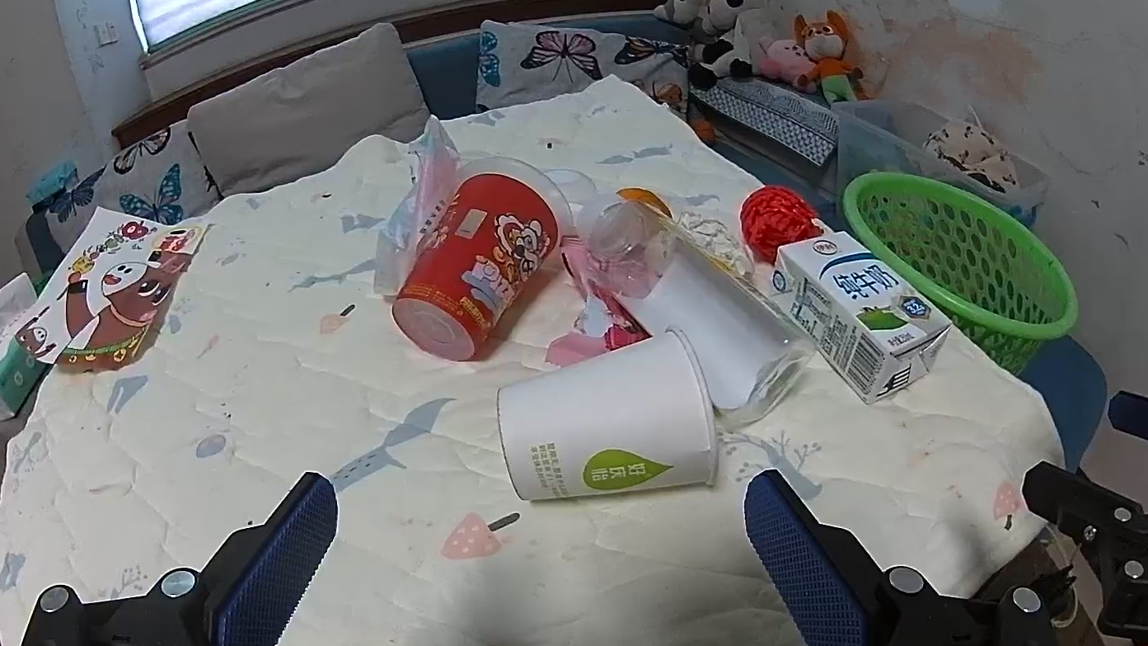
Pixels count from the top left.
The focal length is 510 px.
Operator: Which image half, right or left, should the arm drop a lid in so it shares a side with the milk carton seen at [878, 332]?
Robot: right
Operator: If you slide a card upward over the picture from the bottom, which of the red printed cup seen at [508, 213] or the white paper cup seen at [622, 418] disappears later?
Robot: the red printed cup
